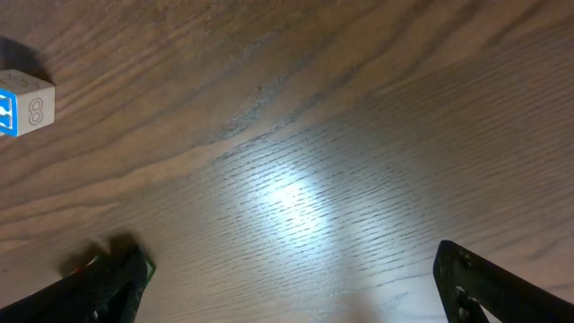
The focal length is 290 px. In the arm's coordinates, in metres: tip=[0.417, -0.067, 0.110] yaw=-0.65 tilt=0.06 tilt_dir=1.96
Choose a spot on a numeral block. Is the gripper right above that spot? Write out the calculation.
Numeral block: pixel (27, 92)
Going straight down, the gripper lands at: (293, 143)
Error right in the image ≈ -0.166 m
Error up in the image ≈ 0.037 m
Image right, in the arm's axes = (cos(yaw), sin(yaw)) = (cos(-0.65), sin(-0.65)) = (0.796, -0.605)
Image up, in the arm's axes = (-sin(yaw), cos(yaw)) = (0.605, 0.796)
Move = error right × image right + error up × image up = -0.166 × (0.796, -0.605) + 0.037 × (0.605, 0.796) = (-0.110, 0.130) m
Goal = tip + move = (0.417, -0.067) + (-0.110, 0.130) = (0.307, 0.063) m
Length of the move = √((-0.110)² + 0.130²) = 0.170 m
Lined up (within 0.02 m)? 0.170 ≥ 0.02, so no
